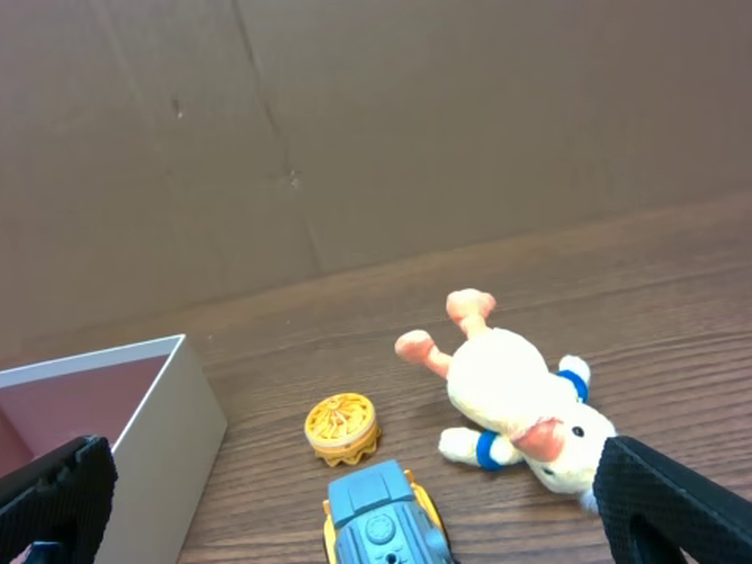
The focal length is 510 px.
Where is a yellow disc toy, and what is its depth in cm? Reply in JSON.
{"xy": [340, 425], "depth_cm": 35.4}
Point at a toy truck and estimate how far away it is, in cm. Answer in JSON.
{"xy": [381, 516], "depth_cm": 22.2}
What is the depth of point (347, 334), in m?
0.508
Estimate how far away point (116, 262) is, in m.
0.651
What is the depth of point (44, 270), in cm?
66.1
